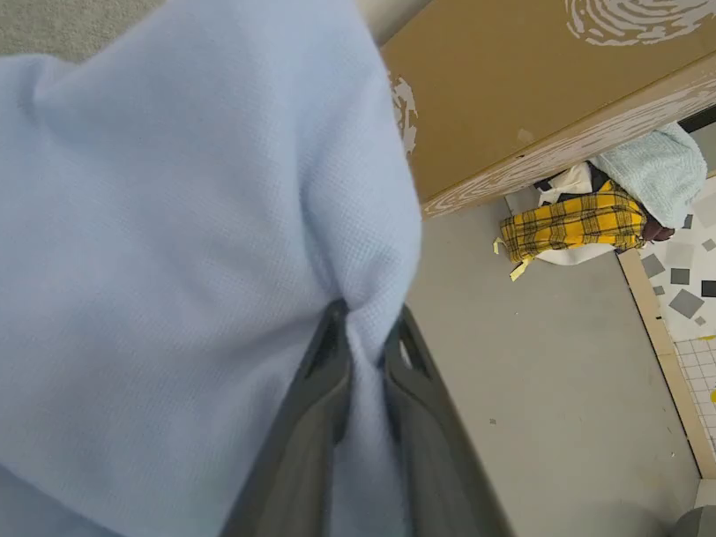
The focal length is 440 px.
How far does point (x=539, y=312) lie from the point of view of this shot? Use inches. 40.3 inches.
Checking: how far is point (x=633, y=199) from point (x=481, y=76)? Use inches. ~18.3 inches
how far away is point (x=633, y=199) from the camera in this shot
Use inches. That's 31.2 inches.
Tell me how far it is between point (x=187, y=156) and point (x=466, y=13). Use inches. Around 21.1 inches.
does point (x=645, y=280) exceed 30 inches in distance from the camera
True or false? True
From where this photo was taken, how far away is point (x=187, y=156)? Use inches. Maybe 4.0 inches.
